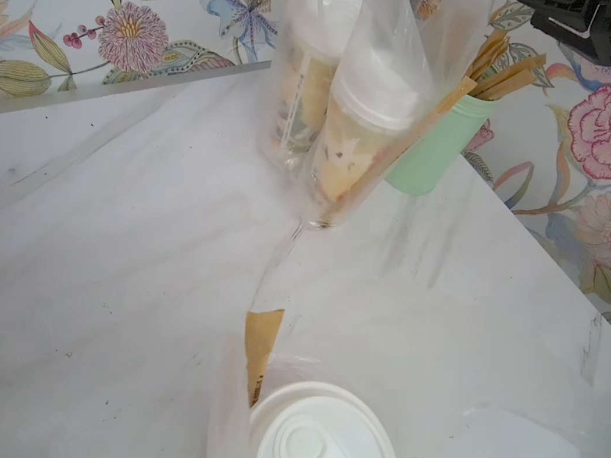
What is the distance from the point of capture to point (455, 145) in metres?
0.504

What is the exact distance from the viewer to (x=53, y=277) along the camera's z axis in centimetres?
36.3

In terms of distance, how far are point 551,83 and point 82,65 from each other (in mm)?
646

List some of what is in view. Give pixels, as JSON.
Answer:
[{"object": "brown wrapped stick", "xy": [263, 340]}]

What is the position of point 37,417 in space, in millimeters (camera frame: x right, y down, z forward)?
(-212, 141, 300)

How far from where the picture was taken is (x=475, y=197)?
2.001 ft

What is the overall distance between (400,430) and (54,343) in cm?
33.0

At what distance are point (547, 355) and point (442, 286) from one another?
15.7 centimetres

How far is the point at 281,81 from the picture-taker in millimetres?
431

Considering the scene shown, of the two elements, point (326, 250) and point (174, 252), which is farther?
point (326, 250)

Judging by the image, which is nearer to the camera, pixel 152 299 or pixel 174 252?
pixel 152 299

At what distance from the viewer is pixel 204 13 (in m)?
0.563

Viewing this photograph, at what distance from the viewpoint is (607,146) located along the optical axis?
0.555 meters

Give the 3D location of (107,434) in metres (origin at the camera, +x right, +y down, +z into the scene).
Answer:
(-0.160, 0.157, 0.306)

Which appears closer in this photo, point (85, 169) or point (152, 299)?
point (152, 299)

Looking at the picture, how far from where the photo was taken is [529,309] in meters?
0.517

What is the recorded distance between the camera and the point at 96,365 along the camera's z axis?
13.07 inches

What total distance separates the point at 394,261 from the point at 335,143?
18.1 cm
